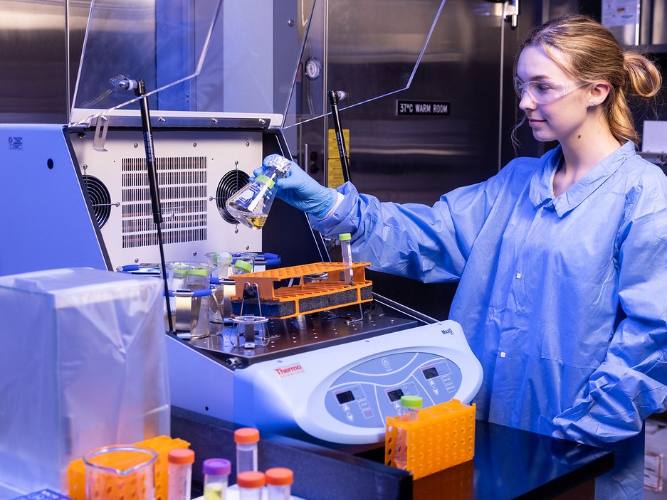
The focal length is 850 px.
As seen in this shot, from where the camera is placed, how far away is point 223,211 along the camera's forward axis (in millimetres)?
1981

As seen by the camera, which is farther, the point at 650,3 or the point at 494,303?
the point at 650,3

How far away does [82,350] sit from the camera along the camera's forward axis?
4.00 feet

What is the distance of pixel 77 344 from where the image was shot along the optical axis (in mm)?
1212

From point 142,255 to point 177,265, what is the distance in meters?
0.19

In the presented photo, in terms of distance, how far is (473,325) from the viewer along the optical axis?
210 cm

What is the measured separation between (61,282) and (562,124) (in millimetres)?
1163

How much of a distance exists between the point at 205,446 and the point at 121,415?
167 mm

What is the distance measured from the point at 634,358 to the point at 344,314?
0.61m

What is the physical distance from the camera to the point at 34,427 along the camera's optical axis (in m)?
1.24

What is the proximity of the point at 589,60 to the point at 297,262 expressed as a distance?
82 cm

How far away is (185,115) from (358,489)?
93cm

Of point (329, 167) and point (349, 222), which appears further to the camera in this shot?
point (329, 167)

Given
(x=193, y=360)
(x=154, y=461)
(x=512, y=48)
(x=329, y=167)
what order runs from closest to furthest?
(x=154, y=461)
(x=193, y=360)
(x=329, y=167)
(x=512, y=48)

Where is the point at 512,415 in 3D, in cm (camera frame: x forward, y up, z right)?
(198, -38, 41)

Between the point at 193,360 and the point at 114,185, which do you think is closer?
the point at 193,360

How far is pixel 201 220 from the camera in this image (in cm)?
194

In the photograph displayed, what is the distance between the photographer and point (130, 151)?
1.78 m

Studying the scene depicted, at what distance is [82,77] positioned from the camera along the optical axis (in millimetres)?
1626

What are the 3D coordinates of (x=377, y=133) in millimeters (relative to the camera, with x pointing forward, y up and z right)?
(3293, 450, 170)

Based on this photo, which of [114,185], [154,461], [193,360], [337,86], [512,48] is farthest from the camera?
[512,48]

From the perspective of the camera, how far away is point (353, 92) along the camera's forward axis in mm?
2293

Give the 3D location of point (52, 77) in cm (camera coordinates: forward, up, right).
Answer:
(222, 45, -73)
